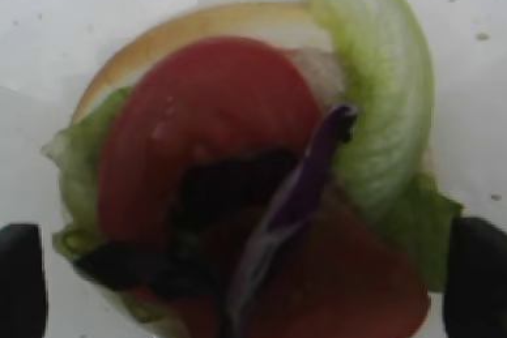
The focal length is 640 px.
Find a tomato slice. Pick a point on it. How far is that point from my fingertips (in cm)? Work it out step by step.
Where the fingertips would meet: pixel (247, 266), depth ≈ 12.1 cm
Tomato slice: pixel (224, 97), depth ≈ 13.7 cm
Forward = object depth - fingertip depth = 13.7 - 12.1 = 1.6 cm
Right of the fingertips ≈ -0.5 cm
Down from the fingertips ≈ -3.3 cm
Straight-line distance = √(forward² + right² + down²) = √(1.6² + (-0.5)² + (-3.3)²) = 3.7 cm
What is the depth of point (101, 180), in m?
0.139
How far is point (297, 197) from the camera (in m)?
0.128
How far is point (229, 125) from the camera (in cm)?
13.8
